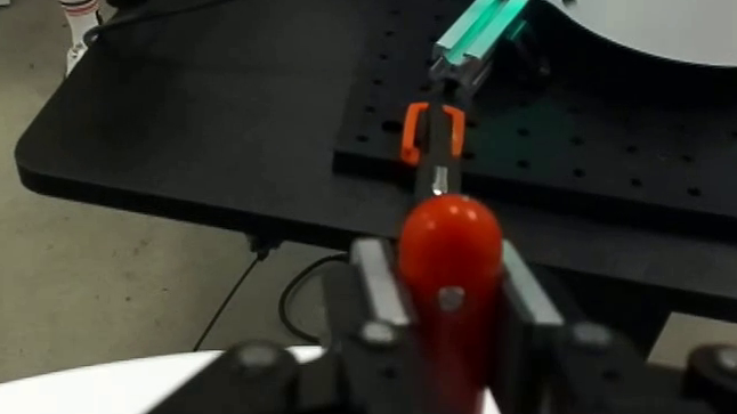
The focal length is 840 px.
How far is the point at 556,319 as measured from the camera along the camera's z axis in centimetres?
14.1

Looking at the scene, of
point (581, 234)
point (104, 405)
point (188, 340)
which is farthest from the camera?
point (188, 340)

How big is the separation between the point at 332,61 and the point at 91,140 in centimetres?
14.6

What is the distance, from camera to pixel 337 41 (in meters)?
0.493

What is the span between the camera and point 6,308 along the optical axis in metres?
1.216

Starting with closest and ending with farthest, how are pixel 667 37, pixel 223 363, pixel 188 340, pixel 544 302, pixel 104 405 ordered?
pixel 223 363, pixel 544 302, pixel 104 405, pixel 667 37, pixel 188 340

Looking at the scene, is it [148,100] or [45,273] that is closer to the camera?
[148,100]

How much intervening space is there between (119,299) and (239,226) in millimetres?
930

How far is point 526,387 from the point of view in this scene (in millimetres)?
145

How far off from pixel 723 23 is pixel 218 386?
0.383 m

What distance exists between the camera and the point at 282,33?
496 millimetres

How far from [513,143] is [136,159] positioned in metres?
0.185

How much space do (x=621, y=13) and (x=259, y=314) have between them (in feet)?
2.967

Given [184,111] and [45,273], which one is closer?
[184,111]

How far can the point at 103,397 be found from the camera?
0.305 metres

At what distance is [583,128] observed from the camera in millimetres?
432

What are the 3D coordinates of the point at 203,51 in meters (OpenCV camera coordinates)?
(-0.096, -0.090, 0.478)

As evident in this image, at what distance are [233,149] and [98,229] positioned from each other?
1.016m

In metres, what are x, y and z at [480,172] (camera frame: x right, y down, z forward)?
(0.051, -0.016, 0.398)

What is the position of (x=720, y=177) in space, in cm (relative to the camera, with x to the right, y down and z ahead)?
(16.3, -1.4, 41.2)

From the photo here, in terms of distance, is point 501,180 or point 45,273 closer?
point 501,180

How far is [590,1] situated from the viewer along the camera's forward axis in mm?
449

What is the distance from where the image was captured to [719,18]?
424mm
